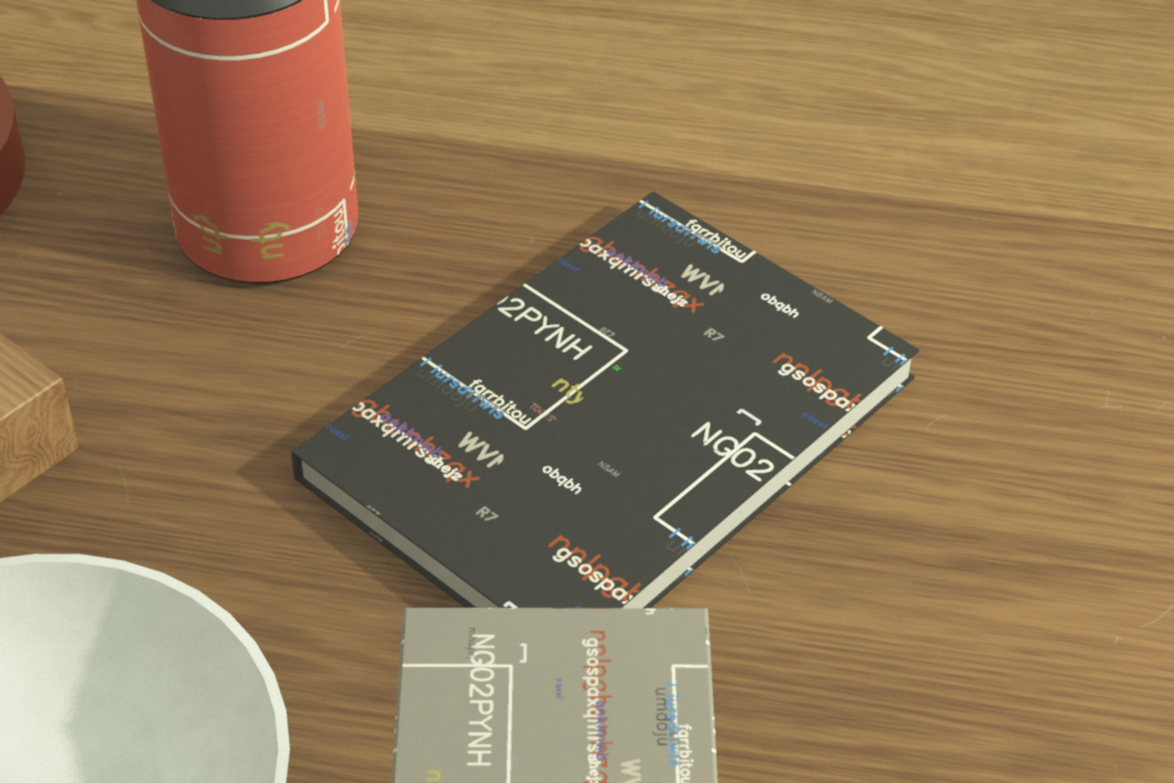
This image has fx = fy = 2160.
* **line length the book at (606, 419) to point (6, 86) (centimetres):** 27.3
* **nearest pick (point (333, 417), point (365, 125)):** point (333, 417)
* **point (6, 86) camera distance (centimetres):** 80.5
